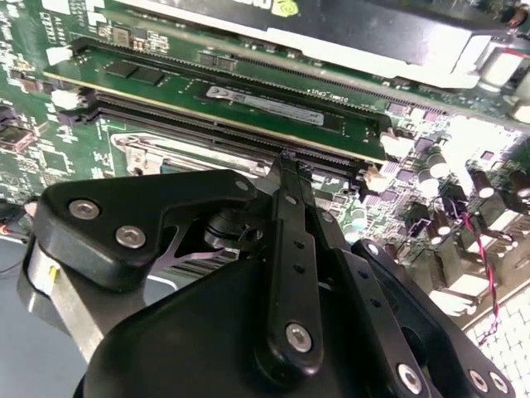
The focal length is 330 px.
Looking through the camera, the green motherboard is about 122 millimeters away.
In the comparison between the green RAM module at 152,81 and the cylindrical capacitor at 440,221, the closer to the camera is the green RAM module.
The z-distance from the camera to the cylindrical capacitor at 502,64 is 76 millimeters.
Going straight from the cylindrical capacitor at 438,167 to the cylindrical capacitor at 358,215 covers 48 millimeters.
